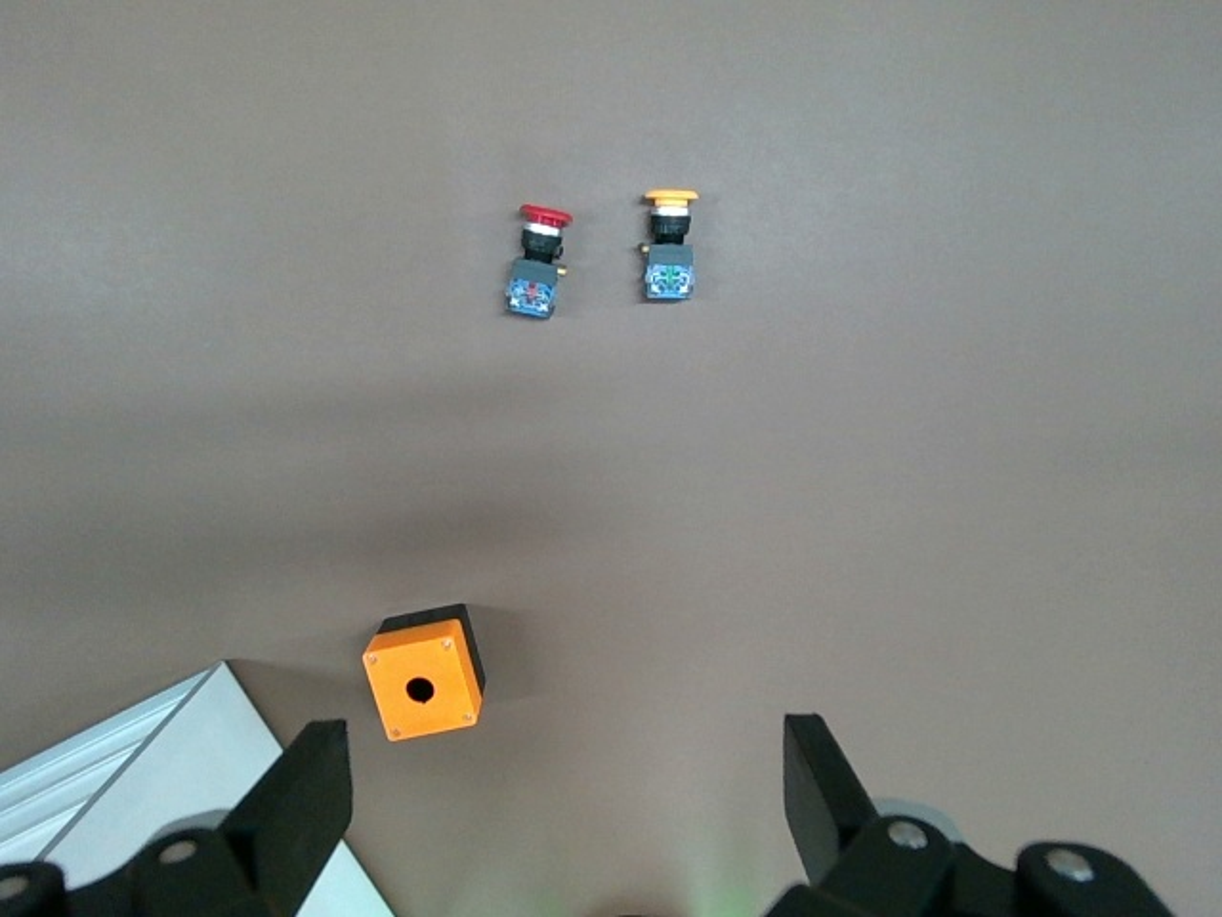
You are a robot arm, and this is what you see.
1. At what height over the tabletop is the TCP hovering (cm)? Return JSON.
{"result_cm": 43.4}
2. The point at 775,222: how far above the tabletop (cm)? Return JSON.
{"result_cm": 0.0}
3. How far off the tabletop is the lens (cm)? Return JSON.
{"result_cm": 57.9}
